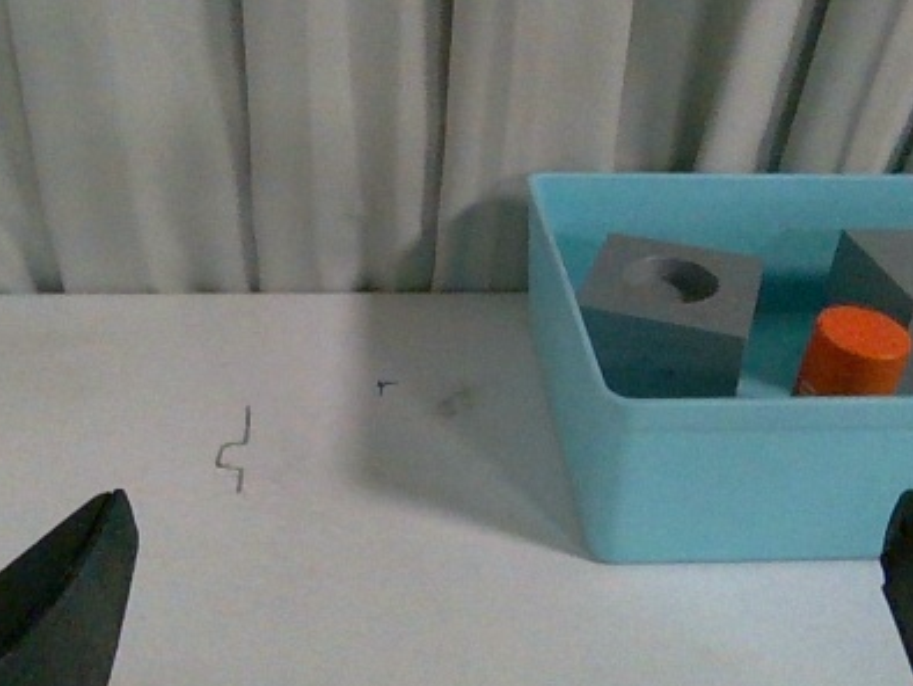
How far in front of the end effector tip, along its axis, is the blue box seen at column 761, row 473 (cm)? Roughly is fine.
23 cm

Estimate the distance from the fingertips to the orange cylinder. In cm, please. Roughly is fine.
41 cm

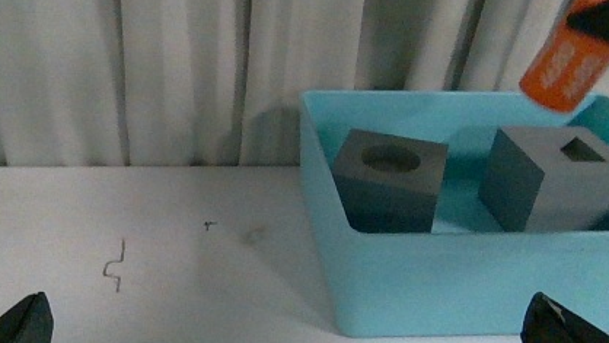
How far in front of the end effector tip, along its axis, is the orange cylinder (cm)? Roughly is fine.
26 cm

Estimate the distance from the fingertips to the blue box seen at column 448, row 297. In cm, please. Roughly is fine.
34 cm

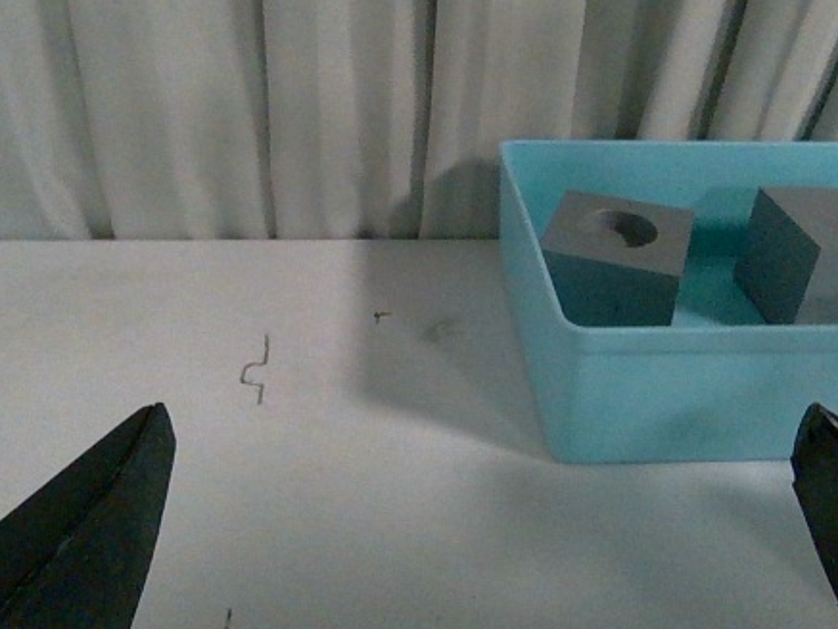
How far in front of the end effector tip, along its axis, is the blue box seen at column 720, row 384 (cm)? Roughly is fine.
23 cm

